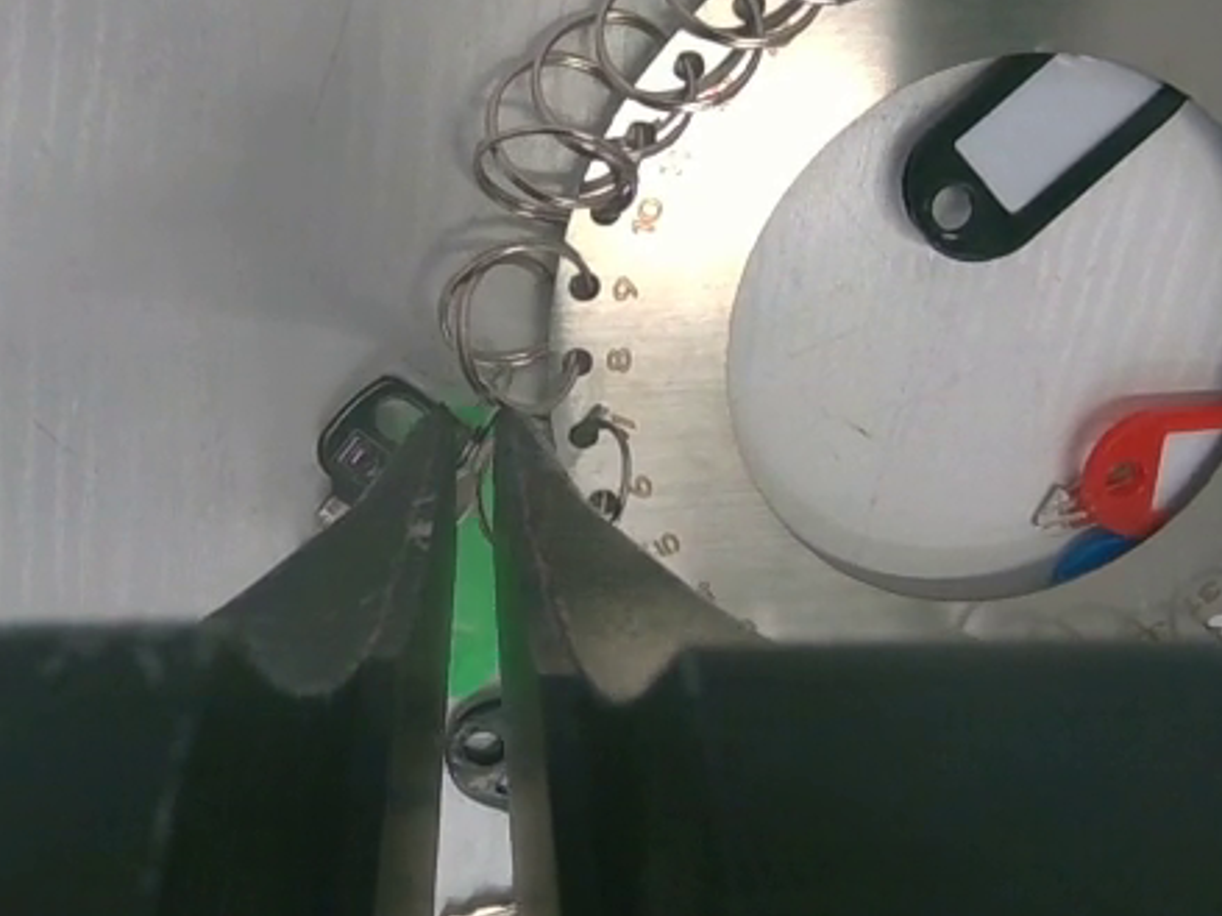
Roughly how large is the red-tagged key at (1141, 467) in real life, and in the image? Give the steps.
Physical span ~ 2.6 cm
Endpoints: (1096, 524), (1198, 398)
Apparent span = sqrt((1198 - 1096)**2 + (524 - 398)**2) = 162 px
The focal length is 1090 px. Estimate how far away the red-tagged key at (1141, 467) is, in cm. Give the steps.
Depth = focal length * physical span / apparent span = 1090 * 2.6 / 162 = 17.5 cm
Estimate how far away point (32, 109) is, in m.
0.148
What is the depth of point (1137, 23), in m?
0.158
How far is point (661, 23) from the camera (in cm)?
15.2
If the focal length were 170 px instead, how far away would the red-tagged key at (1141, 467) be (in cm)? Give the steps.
Depth = focal length * physical span / apparent span = 170 * 2.6 / 162 = 2.7 cm
